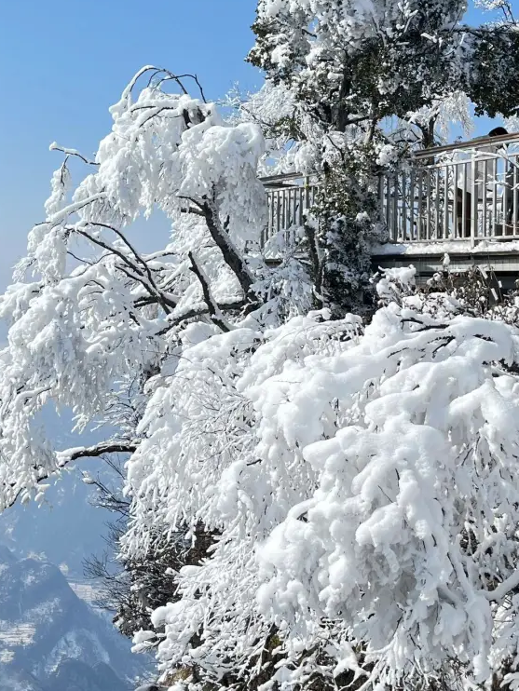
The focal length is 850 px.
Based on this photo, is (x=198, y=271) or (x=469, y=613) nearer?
(x=469, y=613)

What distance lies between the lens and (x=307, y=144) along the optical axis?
12446mm

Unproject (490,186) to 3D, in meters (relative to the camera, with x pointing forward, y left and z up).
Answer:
(9.50, -2.59, 1.79)

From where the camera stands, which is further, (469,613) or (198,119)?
(198,119)

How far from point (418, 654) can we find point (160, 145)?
8107mm

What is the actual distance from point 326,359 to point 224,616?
17.6ft

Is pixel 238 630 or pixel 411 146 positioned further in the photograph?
pixel 411 146

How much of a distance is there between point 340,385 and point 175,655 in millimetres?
6105

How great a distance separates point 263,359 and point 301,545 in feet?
6.16

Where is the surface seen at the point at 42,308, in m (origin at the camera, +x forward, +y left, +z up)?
(10.77, 2.75, 0.47)

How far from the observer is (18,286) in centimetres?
1202

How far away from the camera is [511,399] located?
3552mm

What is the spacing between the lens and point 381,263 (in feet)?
36.7

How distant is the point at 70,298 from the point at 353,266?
373 cm

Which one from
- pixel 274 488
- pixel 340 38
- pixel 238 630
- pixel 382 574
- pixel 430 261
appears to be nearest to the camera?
pixel 382 574

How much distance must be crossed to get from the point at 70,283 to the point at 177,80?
3.01 metres

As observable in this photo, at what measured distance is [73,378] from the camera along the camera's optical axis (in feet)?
34.8

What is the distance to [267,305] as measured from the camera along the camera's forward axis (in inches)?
443

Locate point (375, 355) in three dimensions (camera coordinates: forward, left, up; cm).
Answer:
(390, -52, -4)

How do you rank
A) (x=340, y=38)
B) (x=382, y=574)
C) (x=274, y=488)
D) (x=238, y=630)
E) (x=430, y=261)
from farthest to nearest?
(x=340, y=38) > (x=430, y=261) > (x=238, y=630) > (x=274, y=488) > (x=382, y=574)

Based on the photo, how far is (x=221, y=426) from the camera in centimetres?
704

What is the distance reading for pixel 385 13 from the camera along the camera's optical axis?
12.6 m

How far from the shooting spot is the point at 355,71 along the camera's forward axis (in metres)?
12.8
